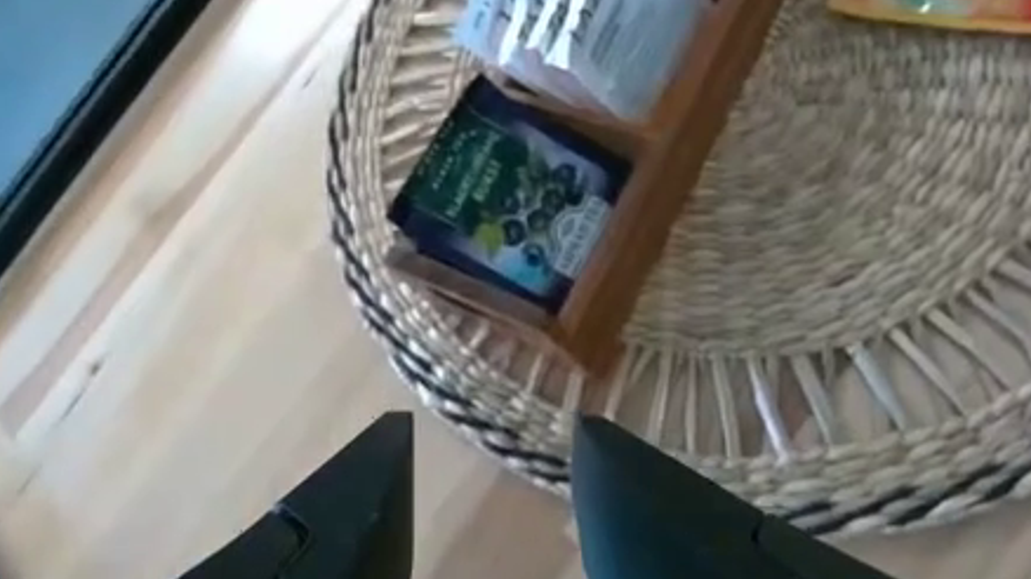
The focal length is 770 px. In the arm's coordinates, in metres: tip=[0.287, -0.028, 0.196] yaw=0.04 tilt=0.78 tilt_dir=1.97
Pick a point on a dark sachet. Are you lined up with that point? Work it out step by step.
Dark sachet: pixel (504, 196)
Where the gripper would land if lowered straight down: (642, 553)
Offset right in the picture: about -0.032 m
Offset up in the picture: about 0.125 m
Picture right, in the arm's axes = (cos(yaw), sin(yaw)) = (cos(0.04), sin(0.04)) = (0.999, 0.040)
Picture up, in the arm's axes = (-sin(yaw), cos(yaw)) = (-0.040, 0.999)
Move = offset right * picture right + offset up * picture up = -0.032 * (0.999, 0.040) + 0.125 * (-0.040, 0.999) = (-0.037, 0.124) m
New position = tip + move = (0.287, -0.028) + (-0.037, 0.124) = (0.250, 0.096) m
Distance to move = sqrt((-0.037)^2 + 0.124^2) = 0.129 m
Lined up (within 0.02 m)? 0.129 >= 0.02, so no
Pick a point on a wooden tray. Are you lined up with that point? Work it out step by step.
Wooden tray: pixel (669, 175)
Where the gripper would land if lowered straight down: (642, 553)
Offset right in the picture: about 0.027 m
Offset up in the picture: about 0.133 m
Picture right, in the arm's axes = (cos(yaw), sin(yaw)) = (cos(0.04), sin(0.04)) = (0.999, 0.040)
Picture up, in the arm's axes = (-sin(yaw), cos(yaw)) = (-0.040, 0.999)
Move = offset right * picture right + offset up * picture up = 0.027 * (0.999, 0.040) + 0.133 * (-0.040, 0.999) = (0.022, 0.134) m
New position = tip + move = (0.287, -0.028) + (0.022, 0.134) = (0.309, 0.106) m
Distance to move = sqrt(0.022^2 + 0.134^2) = 0.136 m
Lined up (within 0.02 m)? 0.136 >= 0.02, so no
